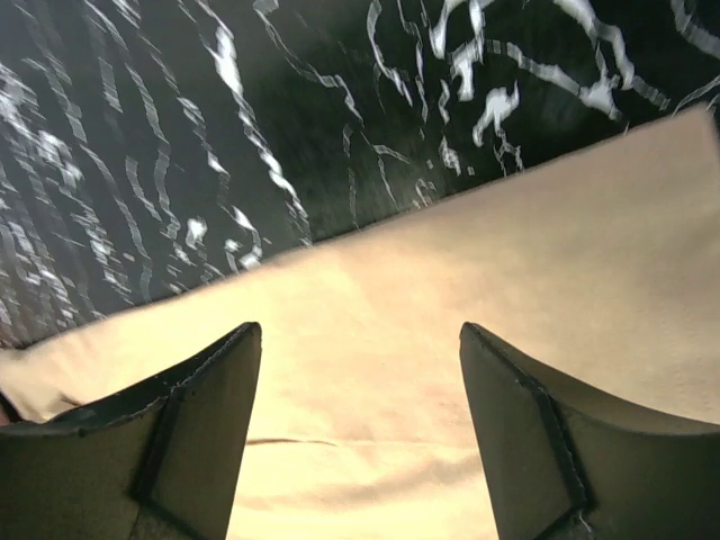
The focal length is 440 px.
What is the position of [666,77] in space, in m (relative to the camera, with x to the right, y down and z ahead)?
(0.095, -0.062, 0.137)

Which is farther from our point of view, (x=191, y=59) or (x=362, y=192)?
(x=191, y=59)

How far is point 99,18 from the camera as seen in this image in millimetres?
251

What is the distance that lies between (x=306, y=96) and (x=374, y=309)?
0.11 meters

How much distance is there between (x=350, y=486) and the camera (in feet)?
0.90

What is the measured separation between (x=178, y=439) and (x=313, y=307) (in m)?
0.16

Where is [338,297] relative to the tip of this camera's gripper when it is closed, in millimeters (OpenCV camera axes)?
(-12, -8, 81)

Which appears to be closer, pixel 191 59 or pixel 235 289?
pixel 191 59

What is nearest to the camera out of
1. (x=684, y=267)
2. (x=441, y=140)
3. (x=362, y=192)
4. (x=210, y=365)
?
(x=210, y=365)

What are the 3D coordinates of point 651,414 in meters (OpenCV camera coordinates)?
(0.049, 0.024, 0.074)

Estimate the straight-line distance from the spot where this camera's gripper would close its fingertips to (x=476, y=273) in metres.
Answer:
0.07

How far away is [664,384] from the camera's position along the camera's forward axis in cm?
16.4

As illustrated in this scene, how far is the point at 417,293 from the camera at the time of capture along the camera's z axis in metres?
0.20

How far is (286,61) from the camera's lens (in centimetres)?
20.1

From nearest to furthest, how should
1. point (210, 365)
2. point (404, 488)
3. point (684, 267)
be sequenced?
point (210, 365) < point (684, 267) < point (404, 488)

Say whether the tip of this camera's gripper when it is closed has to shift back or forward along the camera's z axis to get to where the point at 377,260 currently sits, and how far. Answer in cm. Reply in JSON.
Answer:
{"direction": "forward", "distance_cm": 6.1}

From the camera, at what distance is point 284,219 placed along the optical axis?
23.2cm

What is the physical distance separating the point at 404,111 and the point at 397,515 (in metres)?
0.23

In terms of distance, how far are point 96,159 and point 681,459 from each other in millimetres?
345

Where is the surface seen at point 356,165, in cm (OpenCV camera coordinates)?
(-0.4, -5.0, 20.1)

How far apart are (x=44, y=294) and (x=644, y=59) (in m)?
0.47

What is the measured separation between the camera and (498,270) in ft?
0.60

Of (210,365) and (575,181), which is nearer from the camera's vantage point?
(210,365)

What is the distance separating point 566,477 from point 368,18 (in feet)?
0.57

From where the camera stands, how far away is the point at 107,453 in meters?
0.06

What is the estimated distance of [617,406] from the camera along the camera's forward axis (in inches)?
3.08

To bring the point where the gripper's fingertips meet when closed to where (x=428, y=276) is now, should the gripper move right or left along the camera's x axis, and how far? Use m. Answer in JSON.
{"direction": "right", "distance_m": 0.030}
